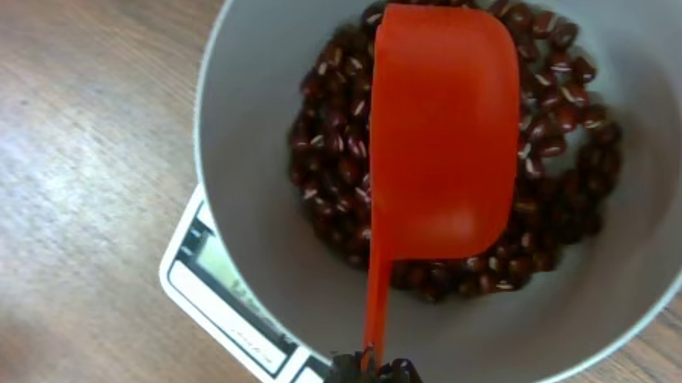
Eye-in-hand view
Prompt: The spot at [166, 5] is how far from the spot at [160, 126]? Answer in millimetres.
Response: I get 56 millimetres.

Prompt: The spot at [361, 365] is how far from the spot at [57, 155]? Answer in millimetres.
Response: I get 240 millimetres.

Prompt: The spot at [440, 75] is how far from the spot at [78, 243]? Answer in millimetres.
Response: I get 236 millimetres.

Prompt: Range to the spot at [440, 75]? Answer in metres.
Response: 0.098 metres or so.

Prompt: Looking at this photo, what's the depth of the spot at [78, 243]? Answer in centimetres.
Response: Somewhere near 26.8 centimetres.

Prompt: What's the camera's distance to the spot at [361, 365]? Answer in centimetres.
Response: Roughly 8.6 centimetres.

